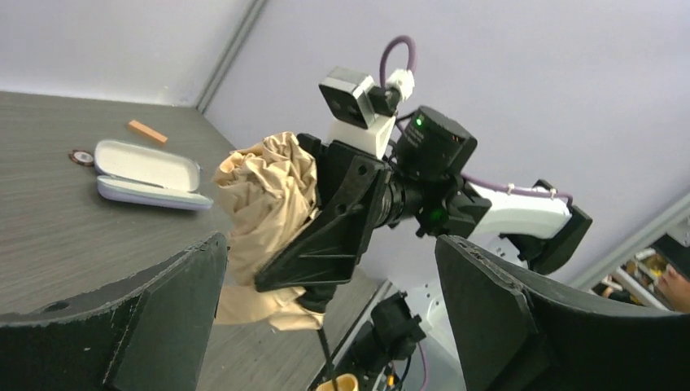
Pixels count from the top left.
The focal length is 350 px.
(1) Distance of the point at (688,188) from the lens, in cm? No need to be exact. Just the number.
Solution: 66
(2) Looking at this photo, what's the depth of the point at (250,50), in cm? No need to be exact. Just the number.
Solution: 95
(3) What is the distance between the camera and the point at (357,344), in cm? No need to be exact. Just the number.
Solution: 62
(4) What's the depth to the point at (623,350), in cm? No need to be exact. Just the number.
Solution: 5
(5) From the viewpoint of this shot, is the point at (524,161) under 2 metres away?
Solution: yes
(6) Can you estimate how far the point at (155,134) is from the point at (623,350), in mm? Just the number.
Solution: 839
